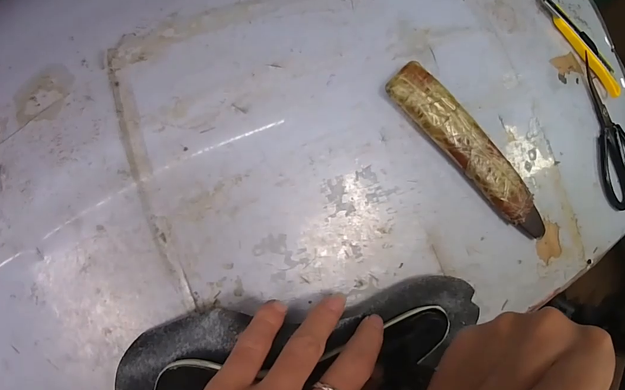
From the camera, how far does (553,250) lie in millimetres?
288

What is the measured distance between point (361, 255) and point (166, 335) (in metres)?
0.144

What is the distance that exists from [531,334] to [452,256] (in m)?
0.138

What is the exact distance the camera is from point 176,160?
0.238 m

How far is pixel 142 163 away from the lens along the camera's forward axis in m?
0.234

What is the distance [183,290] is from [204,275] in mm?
19

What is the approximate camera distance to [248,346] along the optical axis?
0.181m

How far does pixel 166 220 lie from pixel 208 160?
0.050 m

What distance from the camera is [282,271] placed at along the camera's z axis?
0.796 feet

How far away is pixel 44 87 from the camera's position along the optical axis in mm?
223

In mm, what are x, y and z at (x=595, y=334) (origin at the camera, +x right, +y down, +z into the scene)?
(120, 59, 113)

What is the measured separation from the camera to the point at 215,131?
0.803 ft

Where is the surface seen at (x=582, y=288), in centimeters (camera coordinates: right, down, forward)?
(80.4, 27.5, 85.0)

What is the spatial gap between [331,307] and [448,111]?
0.169 metres

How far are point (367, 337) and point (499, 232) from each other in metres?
0.157

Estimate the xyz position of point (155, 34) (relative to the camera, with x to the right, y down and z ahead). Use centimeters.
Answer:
(-12.3, -12.4, 24.4)

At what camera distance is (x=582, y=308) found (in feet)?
2.954

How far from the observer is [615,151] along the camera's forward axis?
1.058ft
